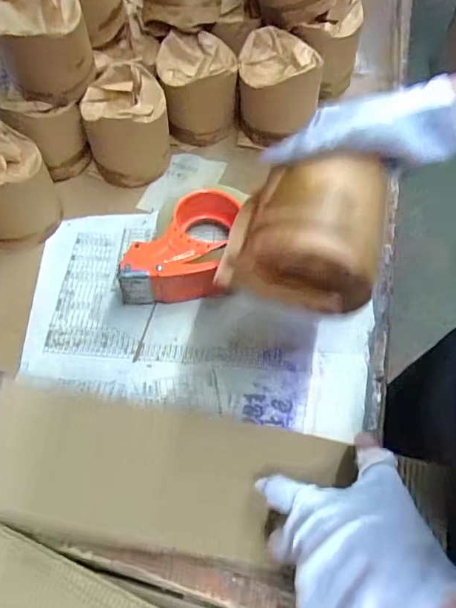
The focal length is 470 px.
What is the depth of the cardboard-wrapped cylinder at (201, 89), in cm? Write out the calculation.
Edges: (202, 31), (202, 146)
Actual size ≈ 15.6 cm
Apparent size = 146 - 31 = 115 px
Depth = focal length × actual size / apparent size = 470 × 15.6 / 115 = 63.8 cm
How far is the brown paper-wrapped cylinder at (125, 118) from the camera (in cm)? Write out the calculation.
Edges: (125, 62), (125, 187)
Actual size ≈ 16.2 cm
Apparent size = 187 - 62 = 125 px
Depth = focal length × actual size / apparent size = 470 × 16.2 / 125 = 60.9 cm
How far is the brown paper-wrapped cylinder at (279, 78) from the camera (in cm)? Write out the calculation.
Edges: (268, 25), (268, 145)
Actual size ≈ 15.9 cm
Apparent size = 145 - 25 = 120 px
Depth = focal length × actual size / apparent size = 470 × 15.9 / 120 = 62.3 cm
